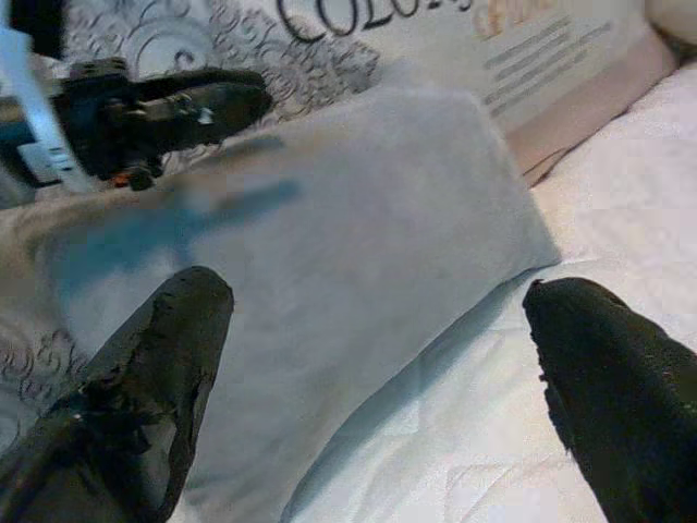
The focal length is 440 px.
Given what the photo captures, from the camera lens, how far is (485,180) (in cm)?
35.9

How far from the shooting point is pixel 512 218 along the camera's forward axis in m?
0.377

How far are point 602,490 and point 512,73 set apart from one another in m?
0.613

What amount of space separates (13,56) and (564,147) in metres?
0.637

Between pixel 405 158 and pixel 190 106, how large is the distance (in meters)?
0.160

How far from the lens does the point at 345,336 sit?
28.7 centimetres

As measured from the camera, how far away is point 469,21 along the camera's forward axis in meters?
0.530

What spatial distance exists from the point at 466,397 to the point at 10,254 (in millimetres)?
342

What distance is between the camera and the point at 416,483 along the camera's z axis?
27.6 cm

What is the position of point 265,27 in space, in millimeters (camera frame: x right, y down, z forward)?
(-75, -209, 395)

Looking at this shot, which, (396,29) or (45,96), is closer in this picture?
(45,96)

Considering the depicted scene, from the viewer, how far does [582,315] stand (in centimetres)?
8.1

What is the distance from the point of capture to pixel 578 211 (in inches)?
19.52

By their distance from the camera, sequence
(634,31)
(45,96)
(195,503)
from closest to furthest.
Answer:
1. (45,96)
2. (195,503)
3. (634,31)

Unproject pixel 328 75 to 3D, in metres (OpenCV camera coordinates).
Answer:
(-0.020, -0.181, 0.433)

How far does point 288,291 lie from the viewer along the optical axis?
0.276m

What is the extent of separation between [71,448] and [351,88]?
443mm

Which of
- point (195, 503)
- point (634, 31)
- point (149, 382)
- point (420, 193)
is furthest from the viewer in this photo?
point (634, 31)

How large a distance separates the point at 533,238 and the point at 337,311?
21.7 centimetres

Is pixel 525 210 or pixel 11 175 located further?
pixel 525 210

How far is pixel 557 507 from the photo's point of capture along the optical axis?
9.45 inches

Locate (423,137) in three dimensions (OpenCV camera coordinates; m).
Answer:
(0.058, -0.094, 0.341)

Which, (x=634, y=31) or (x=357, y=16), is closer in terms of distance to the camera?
(x=357, y=16)
